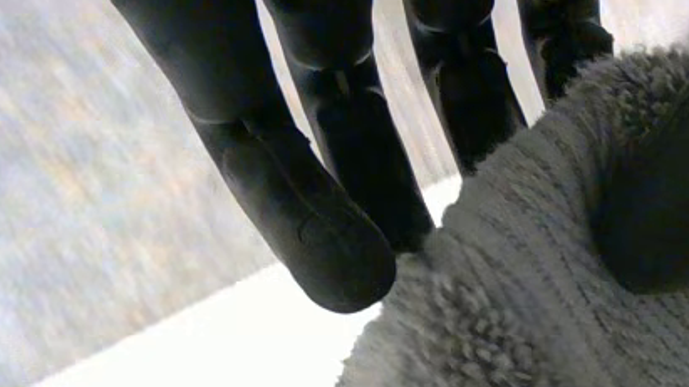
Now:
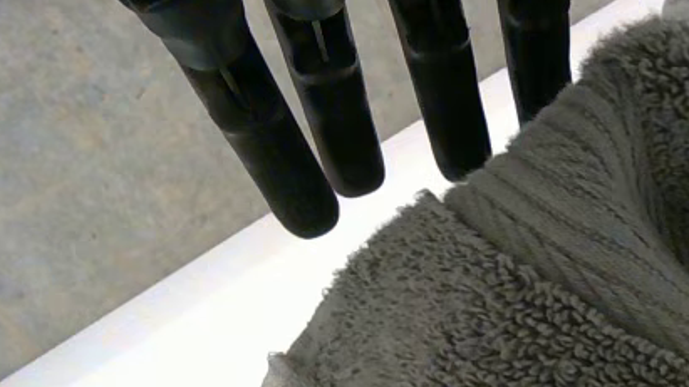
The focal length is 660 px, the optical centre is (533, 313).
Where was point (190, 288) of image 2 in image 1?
[160, 352]
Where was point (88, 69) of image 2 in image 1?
[86, 122]
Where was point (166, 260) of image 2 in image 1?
[141, 318]
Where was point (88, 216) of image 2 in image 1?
[65, 268]
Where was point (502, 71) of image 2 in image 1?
hidden
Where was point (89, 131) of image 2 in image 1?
[79, 183]
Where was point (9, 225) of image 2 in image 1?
out of view
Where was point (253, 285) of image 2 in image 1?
[226, 357]
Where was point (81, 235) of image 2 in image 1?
[55, 286]
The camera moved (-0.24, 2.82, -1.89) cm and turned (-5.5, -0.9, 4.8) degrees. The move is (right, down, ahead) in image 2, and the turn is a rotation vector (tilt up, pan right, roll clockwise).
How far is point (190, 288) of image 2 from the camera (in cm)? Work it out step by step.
Match in image 1: (160, 352)
Lens distortion: small
Corrected for the turn = (160, 352) rotated by (5.5, 0.9, -4.8) degrees = (177, 319)
Disparity in y = 319 - 288 = 31 px
Pixels from centre = 319 - 313 = 6 px
Depth = (focal length * move down - pixels from centre * move ahead) / disparity = (660 * 2.82 - 6 * (-1.89)) / 31 = (1861.2 - (-11.34)) / 31 = 1872.54 / 31 = 60.4 cm
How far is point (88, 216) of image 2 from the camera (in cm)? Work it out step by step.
Match in image 1: (65, 268)
Lens distortion: small
Corrected for the turn = (65, 268) rotated by (5.5, 0.9, -4.8) degrees = (72, 244)
Disparity in y = 244 - 216 = 28 px
Pixels from centre = 244 - 313 = -69 px
Depth = (focal length * move down - pixels from centre * move ahead) / disparity = (660 * 2.82 - (-69) * (-1.89)) / 28 = (1861.2 - 130.41) / 28 = 1730.79 / 28 = 61.8 cm
